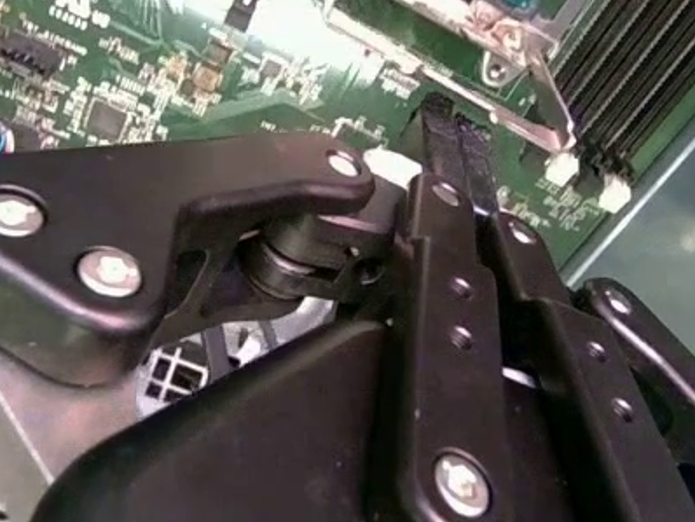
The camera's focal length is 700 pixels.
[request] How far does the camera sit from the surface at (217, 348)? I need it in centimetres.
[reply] 20.7 cm
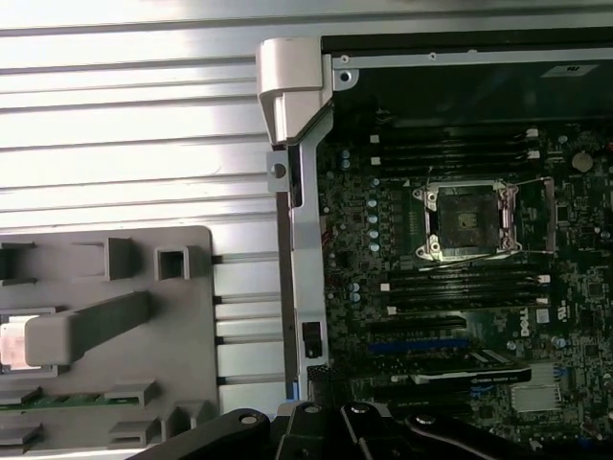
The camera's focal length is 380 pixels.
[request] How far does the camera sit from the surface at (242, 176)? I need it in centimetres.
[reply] 38.0 cm
